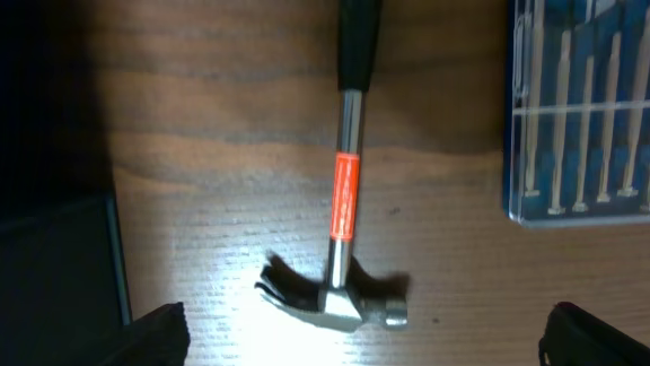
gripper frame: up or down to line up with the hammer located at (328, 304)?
Down.
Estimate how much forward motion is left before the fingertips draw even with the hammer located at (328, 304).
2.0 inches.
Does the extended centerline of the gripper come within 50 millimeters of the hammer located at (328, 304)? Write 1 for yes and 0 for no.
1
